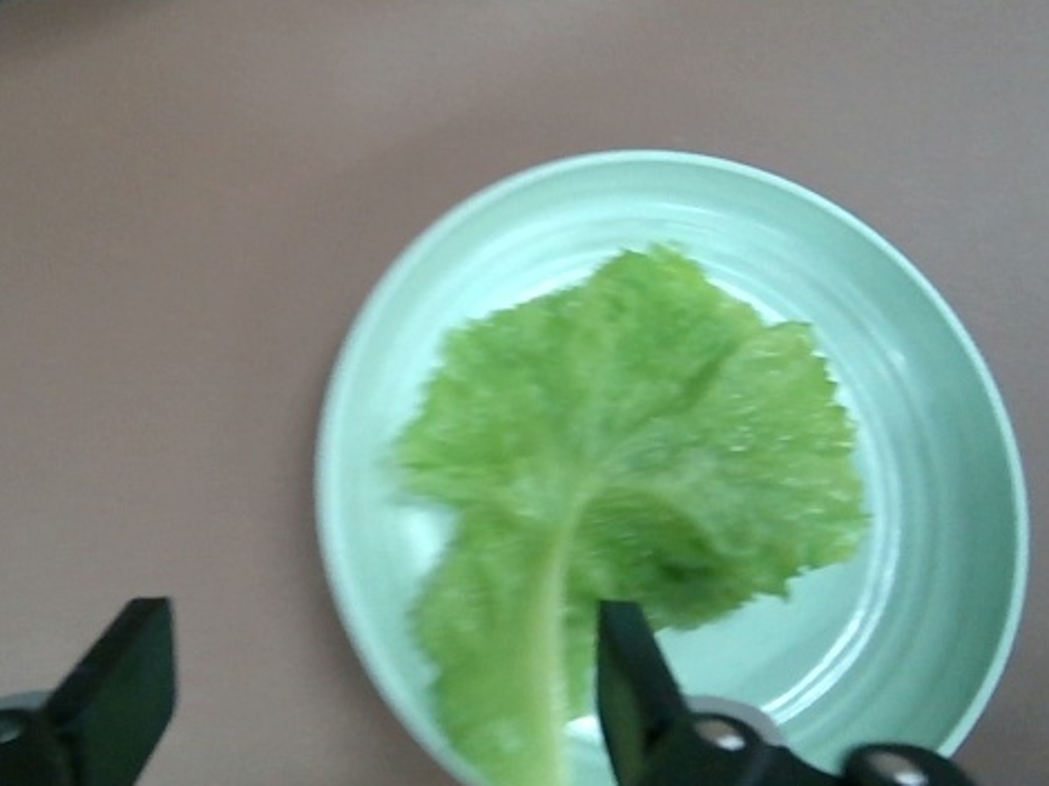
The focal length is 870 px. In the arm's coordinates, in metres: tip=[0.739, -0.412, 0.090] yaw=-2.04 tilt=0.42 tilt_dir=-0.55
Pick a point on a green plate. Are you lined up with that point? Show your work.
Green plate: pixel (884, 648)
Spot straight below the gripper: (391, 655)
Gap right in the picture ≈ 0.141 m
Gap up in the picture ≈ -0.002 m
Picture right, in the arm's axes = (cos(yaw), sin(yaw)) = (cos(-2.04), sin(-2.04)) = (-0.452, -0.892)
Picture up, in the arm's axes = (-sin(yaw), cos(yaw)) = (0.892, -0.452)
Move = gap right × picture right + gap up × picture up = 0.141 × (-0.452, -0.892) + (-0.002) × (0.892, -0.452) = (-0.066, -0.125) m
Target = tip + move = (0.739, -0.412) + (-0.066, -0.125) = (0.673, -0.537) m
Distance to move = √((-0.066)² + (-0.125)²) = 0.141 m
Lined up (within 0.02 m)? 0.141 ≥ 0.02, so no
